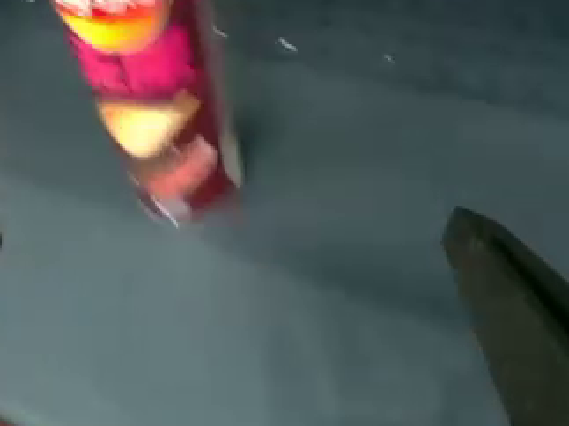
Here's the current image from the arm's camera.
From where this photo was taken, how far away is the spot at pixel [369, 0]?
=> Along the camera's viewing axis, the spot at pixel [369, 0] is 14.4 in out.
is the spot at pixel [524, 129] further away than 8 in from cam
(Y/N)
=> Y
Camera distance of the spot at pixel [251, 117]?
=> In this image, the depth of the spot at pixel [251, 117] is roughly 15.3 in.
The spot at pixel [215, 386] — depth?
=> The camera sees the spot at pixel [215, 386] at a depth of 11.4 in.
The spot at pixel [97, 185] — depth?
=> The distance between the lens and the spot at pixel [97, 185] is 14.2 in.
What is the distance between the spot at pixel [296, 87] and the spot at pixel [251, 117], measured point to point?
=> The 3D distance between the spot at pixel [296, 87] and the spot at pixel [251, 117] comes to 1.5 in.
